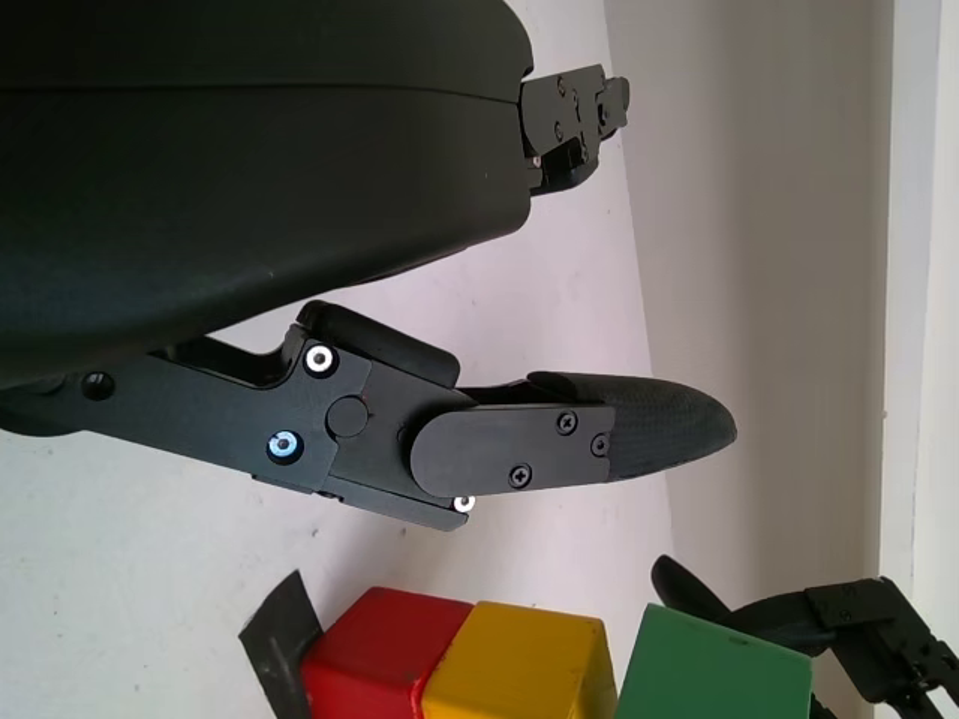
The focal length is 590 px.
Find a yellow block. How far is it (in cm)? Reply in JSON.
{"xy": [517, 662], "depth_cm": 17.9}
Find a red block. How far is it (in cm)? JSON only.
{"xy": [367, 670], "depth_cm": 18.6}
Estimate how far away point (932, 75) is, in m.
0.345
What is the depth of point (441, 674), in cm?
18.1
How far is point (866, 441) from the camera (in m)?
0.450
